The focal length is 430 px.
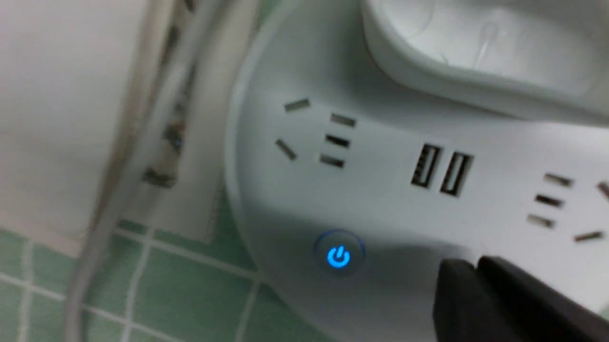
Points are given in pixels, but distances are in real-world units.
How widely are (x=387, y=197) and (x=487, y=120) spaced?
0.04 m

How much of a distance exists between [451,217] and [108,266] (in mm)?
139

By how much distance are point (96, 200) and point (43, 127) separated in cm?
2.7

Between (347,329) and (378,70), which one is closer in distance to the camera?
(378,70)

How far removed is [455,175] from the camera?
127 mm

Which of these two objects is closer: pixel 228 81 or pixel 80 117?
pixel 80 117

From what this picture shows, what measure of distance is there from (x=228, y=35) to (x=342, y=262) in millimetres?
87

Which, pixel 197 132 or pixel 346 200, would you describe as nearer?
pixel 346 200

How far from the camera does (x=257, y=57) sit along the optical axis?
5.03 inches

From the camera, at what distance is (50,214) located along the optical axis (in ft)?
0.45

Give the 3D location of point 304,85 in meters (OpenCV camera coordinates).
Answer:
(-0.003, -0.027, 0.126)

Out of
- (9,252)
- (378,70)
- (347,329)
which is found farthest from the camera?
(9,252)

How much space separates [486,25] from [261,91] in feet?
0.22

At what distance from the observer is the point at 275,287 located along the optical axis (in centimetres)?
14.5

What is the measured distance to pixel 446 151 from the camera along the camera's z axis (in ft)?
0.41

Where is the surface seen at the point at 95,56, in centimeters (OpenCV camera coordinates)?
(-6.3, -3.6, 12.6)

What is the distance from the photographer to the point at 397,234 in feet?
0.44

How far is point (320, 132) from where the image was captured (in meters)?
0.13

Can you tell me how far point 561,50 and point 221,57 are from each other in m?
0.11

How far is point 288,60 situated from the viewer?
0.13 m

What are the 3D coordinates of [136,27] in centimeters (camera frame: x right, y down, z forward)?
(-5.0, -4.3, 12.3)

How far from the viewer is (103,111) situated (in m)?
0.13

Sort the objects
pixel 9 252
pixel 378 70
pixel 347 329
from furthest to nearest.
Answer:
1. pixel 9 252
2. pixel 347 329
3. pixel 378 70
